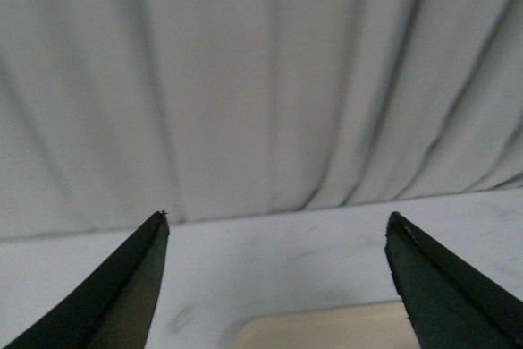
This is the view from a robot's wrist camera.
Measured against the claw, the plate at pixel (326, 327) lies right.
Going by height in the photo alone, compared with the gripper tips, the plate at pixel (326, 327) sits lower.
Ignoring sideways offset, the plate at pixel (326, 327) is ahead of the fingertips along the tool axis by 14 cm.
